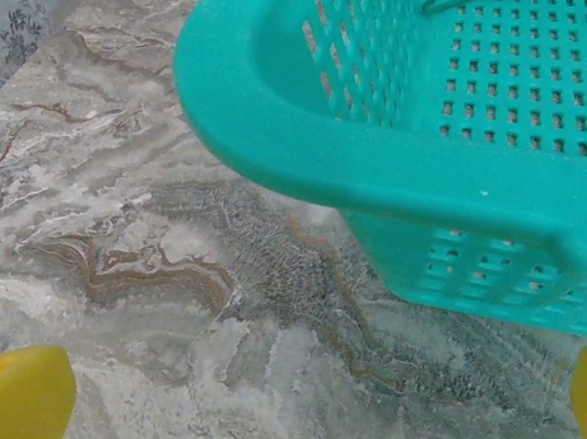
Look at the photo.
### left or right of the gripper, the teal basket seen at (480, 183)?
right

